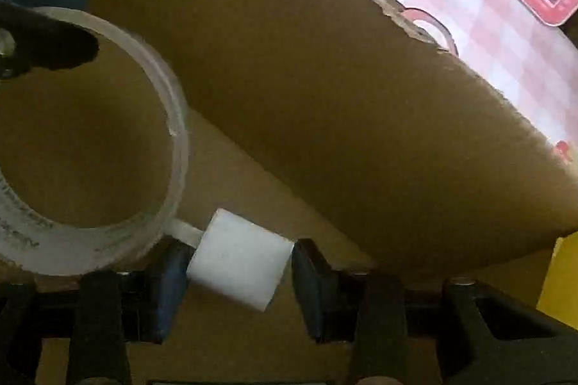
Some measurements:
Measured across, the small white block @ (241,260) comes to 2.4cm.
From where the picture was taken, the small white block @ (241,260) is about 12.7cm away.
